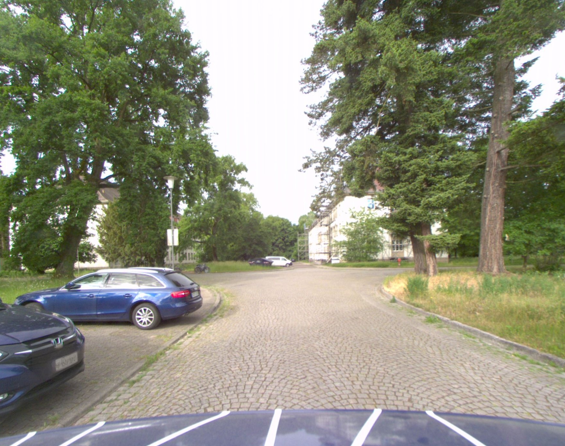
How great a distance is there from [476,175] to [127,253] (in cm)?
3935

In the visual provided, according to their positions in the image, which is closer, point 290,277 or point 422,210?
point 422,210

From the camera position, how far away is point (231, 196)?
57.8 metres

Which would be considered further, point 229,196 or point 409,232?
point 229,196

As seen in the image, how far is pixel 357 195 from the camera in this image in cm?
1600

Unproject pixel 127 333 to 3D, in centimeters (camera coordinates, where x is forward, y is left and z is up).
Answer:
(681, 376, -268)

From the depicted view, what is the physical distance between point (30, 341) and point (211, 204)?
54843 millimetres

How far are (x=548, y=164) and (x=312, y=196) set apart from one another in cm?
1143

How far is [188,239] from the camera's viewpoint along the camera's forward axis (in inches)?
2136

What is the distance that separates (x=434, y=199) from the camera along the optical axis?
13.1 meters

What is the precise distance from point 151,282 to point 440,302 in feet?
26.7

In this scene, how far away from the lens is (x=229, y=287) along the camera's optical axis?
17.6 meters

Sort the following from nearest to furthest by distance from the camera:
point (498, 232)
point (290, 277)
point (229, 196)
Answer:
point (498, 232) → point (290, 277) → point (229, 196)

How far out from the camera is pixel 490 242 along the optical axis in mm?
13781

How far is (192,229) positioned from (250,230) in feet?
66.6

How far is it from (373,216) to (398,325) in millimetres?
39524

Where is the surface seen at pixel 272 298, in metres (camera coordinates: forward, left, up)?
(12.33, 0.42, -3.24)

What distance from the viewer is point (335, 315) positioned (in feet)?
27.5

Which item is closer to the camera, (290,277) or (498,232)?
(498,232)

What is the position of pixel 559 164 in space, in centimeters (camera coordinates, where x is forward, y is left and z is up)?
(1125, -1007, 205)

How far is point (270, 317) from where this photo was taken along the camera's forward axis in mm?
8387

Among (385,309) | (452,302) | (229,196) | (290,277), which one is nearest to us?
(452,302)

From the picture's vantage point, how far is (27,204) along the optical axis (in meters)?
21.0
